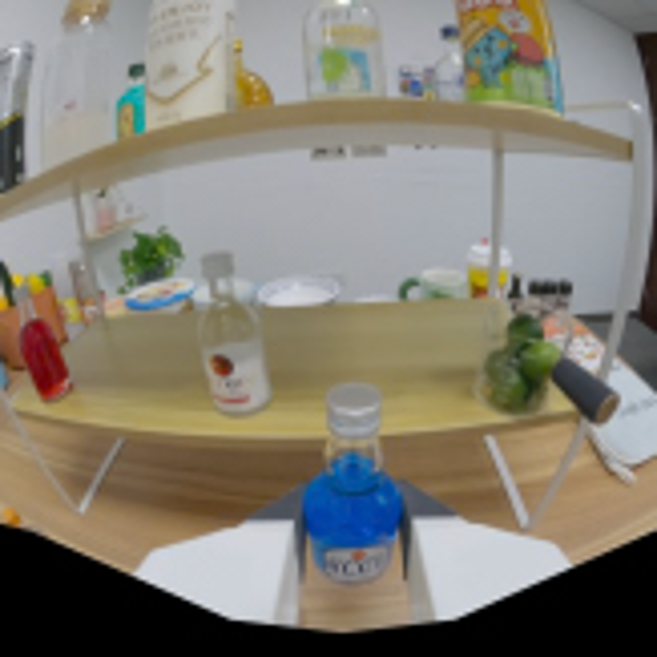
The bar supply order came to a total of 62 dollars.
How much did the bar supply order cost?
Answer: The bar supply order cost 62 dollars.
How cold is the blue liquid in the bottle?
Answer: Can't tell from the photo.
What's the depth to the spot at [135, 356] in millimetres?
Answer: 291 millimetres.
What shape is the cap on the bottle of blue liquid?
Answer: The cap is a short cylinder.
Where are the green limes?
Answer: The limes are in a clear container on the lower shelf.
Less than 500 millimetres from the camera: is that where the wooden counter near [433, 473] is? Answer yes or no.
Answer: Yes.
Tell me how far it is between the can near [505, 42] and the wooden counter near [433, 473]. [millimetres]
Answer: 379 millimetres.
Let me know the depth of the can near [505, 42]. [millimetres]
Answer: 105 millimetres.
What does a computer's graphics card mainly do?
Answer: It renders images for the display.
